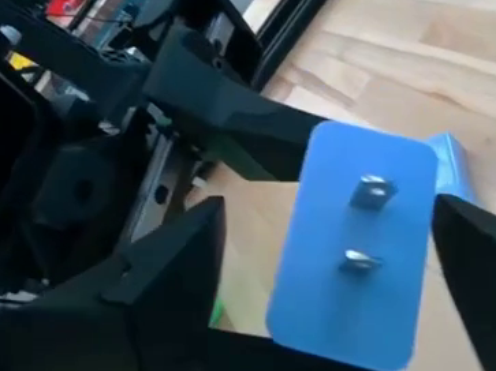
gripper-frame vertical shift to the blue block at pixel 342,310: down: 8 millimetres
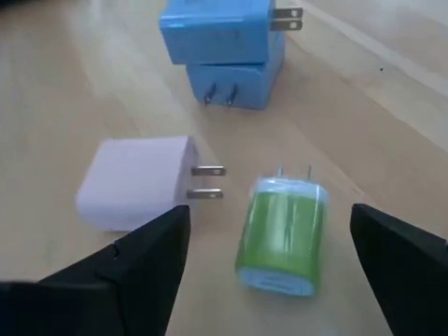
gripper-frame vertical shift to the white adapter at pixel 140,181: up: 6 millimetres
